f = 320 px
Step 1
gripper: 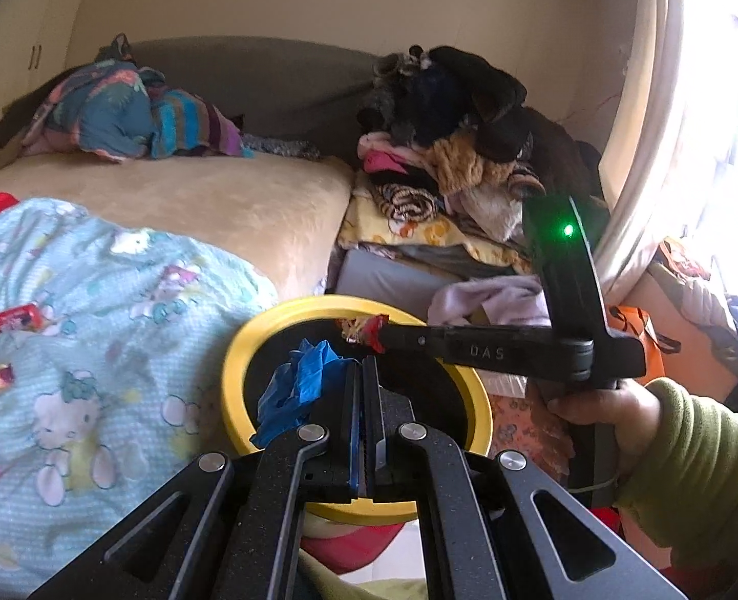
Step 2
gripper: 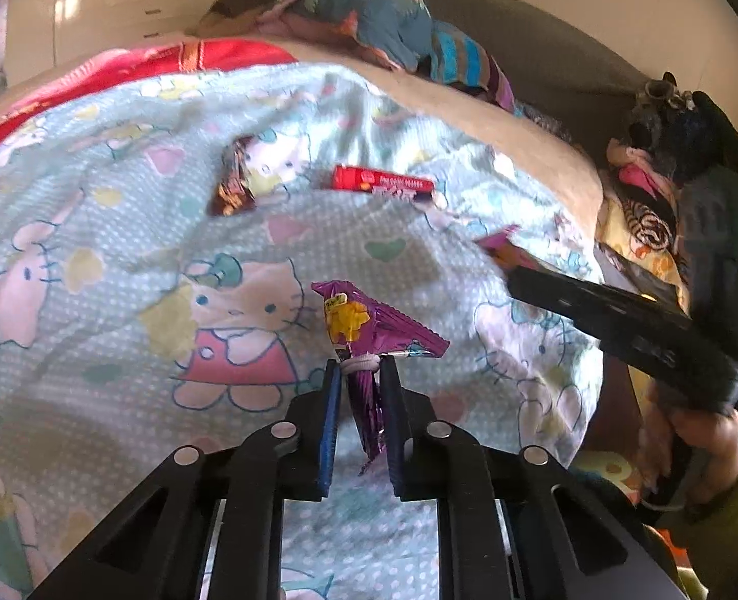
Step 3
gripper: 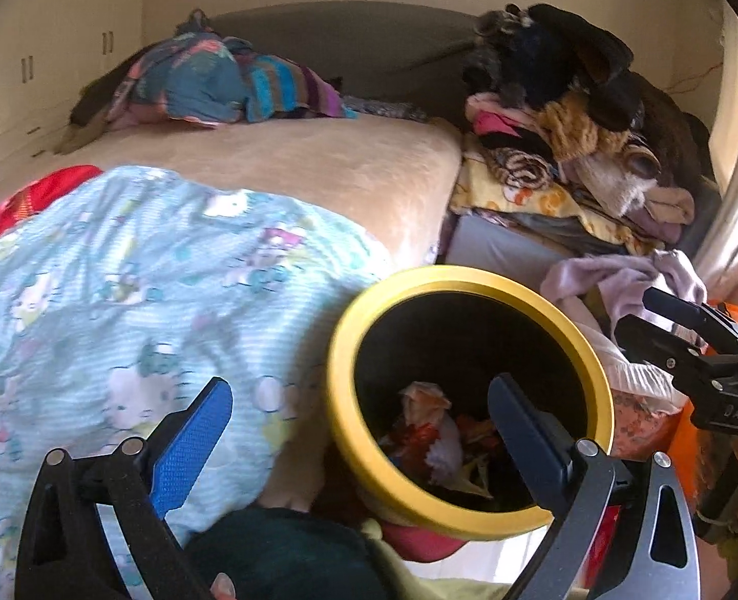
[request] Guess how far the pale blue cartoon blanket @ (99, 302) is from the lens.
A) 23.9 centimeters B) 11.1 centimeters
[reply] A
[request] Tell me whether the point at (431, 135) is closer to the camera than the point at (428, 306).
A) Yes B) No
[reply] B
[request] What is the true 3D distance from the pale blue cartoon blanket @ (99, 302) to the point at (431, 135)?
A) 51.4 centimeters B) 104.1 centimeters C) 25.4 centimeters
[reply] B
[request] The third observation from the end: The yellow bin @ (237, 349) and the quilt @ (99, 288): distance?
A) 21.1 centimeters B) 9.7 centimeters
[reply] A
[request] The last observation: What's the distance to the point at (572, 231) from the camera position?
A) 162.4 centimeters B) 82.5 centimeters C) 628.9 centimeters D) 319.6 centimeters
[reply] B
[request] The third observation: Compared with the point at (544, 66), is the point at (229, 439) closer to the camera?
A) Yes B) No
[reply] A
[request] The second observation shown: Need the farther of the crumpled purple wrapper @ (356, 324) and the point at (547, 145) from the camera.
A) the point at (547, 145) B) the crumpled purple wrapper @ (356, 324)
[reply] A
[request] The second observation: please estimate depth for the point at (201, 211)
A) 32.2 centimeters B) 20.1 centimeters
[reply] B
